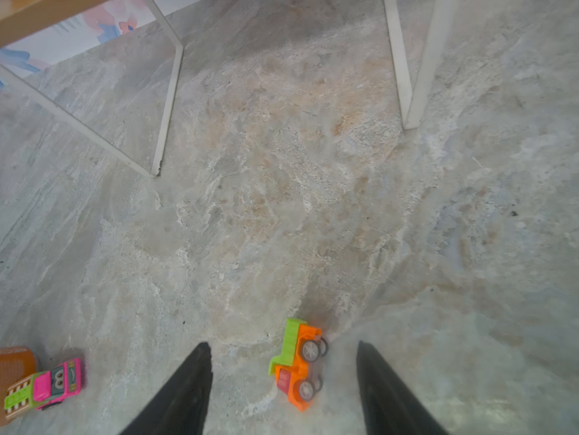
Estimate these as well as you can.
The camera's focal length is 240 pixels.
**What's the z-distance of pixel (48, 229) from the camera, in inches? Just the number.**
12.4

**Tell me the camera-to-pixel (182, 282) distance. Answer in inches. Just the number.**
9.3

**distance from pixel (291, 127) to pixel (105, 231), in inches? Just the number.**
9.7

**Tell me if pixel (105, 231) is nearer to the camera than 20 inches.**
yes

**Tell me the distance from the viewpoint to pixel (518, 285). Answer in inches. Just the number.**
6.6

